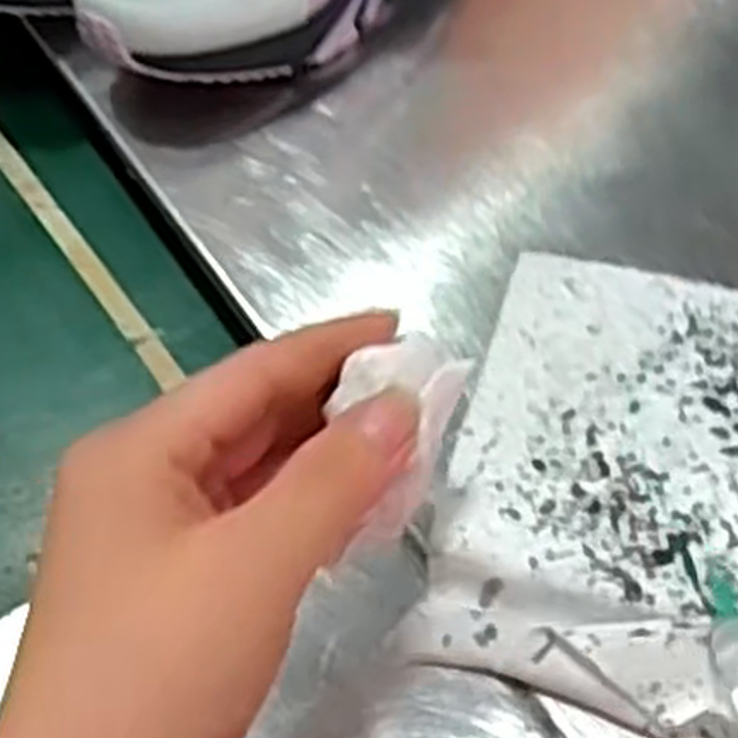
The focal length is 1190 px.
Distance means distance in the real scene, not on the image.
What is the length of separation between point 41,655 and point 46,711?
0.012 m

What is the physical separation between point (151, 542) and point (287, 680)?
0.417 feet

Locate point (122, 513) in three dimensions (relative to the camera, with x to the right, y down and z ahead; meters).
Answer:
(-0.054, 0.032, 0.262)

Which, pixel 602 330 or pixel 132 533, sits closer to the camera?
pixel 132 533

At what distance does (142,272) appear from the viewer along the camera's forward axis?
1.717 ft

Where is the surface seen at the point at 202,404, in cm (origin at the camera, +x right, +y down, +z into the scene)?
(-3.9, 0.8, 28.0)

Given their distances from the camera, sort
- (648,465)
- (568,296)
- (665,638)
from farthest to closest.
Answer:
(568,296) > (648,465) > (665,638)

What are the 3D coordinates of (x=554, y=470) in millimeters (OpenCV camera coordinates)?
(60, 33, 390)

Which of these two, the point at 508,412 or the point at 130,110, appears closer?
the point at 508,412

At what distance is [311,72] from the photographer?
21.12 inches

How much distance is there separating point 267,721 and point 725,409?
7.13 inches

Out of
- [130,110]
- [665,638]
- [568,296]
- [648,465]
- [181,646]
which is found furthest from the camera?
[130,110]

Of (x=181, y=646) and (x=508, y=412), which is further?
(x=508, y=412)

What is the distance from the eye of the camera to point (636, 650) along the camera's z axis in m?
0.353

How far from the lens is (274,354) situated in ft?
0.963

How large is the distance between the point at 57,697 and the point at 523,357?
216 mm

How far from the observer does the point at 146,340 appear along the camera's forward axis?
498mm

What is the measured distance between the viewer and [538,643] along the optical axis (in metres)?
0.360

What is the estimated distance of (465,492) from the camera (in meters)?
0.388

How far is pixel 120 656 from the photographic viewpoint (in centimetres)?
25.0

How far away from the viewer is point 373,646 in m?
0.381

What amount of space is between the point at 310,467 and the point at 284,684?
0.393 feet

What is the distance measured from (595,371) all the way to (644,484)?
0.047 meters
